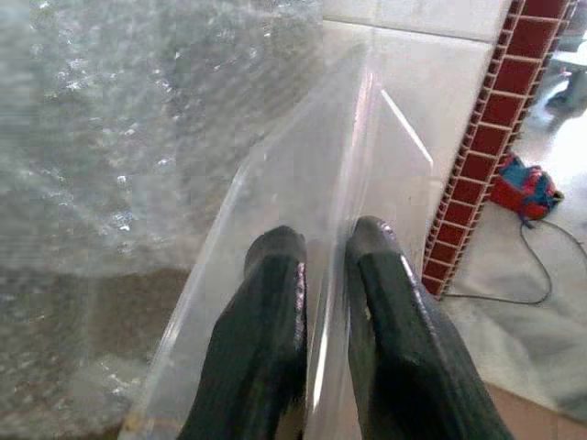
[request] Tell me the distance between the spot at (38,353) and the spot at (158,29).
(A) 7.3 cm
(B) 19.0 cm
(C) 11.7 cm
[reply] (B) 19.0 cm
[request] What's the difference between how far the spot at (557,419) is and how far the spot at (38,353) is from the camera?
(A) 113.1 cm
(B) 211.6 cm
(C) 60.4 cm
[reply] (C) 60.4 cm
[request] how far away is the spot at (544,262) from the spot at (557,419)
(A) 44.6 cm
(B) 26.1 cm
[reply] (A) 44.6 cm
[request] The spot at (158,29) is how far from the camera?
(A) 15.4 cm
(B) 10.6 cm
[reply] (A) 15.4 cm
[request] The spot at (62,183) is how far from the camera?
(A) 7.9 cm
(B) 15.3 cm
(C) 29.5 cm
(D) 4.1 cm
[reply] (B) 15.3 cm
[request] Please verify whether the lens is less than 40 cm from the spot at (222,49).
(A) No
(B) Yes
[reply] (B) Yes
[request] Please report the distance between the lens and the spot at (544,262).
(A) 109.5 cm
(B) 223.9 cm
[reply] (A) 109.5 cm
